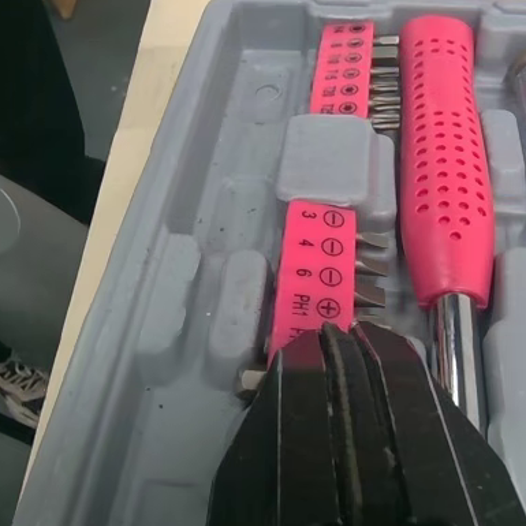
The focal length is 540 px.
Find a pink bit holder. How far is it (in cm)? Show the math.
Pixel: (308, 275)
Opposite edges: (277, 278), (355, 287)
Apparent span = √((355 − 277)² + (287 − 278)²) = 79 px
True span ≈ 1.6 cm
Distance from the camera = focal length × true span ÷ apparent span = 540 × 1.6 ÷ 79 = 10.9 cm
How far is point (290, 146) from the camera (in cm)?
13.2
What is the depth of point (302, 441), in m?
0.062
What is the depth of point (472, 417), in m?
0.098
